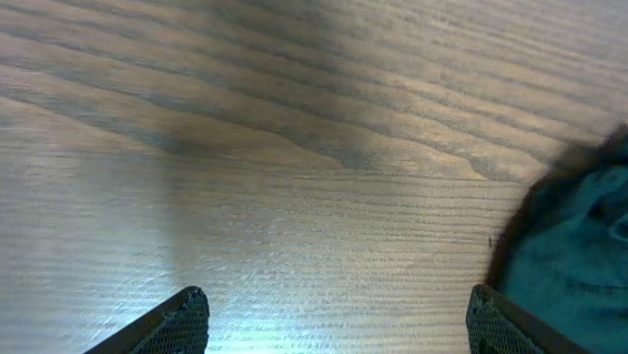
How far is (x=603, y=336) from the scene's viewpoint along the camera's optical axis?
0.213 m

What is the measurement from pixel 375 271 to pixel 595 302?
0.480ft

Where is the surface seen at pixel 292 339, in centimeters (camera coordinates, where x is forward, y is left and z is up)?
(17.3, 1.0, -7.8)

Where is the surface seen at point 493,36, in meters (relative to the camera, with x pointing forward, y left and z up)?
(0.214, -0.109, 0.086)

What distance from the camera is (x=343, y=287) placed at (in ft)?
0.593

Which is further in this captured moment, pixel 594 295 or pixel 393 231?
pixel 594 295

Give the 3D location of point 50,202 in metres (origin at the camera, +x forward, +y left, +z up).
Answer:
(0.154, 0.110, -0.011)

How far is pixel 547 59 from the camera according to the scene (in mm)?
223

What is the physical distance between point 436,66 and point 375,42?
0.127 ft

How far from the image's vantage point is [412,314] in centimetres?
18.8

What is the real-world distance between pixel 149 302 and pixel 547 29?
10.90 inches

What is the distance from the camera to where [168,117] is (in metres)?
0.167

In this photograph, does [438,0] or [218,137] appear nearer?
[218,137]

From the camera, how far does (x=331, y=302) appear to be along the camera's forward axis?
0.179 m

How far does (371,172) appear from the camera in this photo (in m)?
0.188

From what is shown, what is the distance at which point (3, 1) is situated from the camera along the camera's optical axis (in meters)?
0.156

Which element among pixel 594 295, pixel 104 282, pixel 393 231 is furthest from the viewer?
pixel 594 295

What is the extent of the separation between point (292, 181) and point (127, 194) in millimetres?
74

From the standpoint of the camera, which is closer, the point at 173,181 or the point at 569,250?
the point at 173,181

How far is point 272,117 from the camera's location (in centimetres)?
17.9

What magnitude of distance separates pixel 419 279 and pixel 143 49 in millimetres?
177

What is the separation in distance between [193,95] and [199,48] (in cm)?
2.3

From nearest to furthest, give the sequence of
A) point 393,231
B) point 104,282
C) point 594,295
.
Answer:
point 104,282
point 393,231
point 594,295
